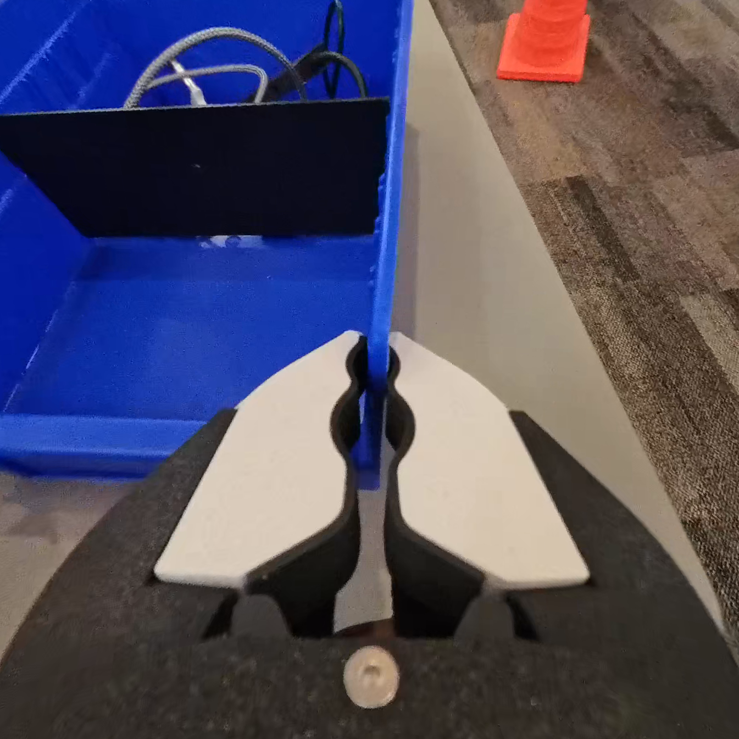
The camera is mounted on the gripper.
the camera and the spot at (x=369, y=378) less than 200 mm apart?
Yes.
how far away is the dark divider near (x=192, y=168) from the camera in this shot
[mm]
~221 mm.
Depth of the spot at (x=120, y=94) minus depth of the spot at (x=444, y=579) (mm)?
~228 mm.
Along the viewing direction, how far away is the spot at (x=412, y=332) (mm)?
~226 mm.
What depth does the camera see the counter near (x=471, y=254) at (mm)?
~248 mm.
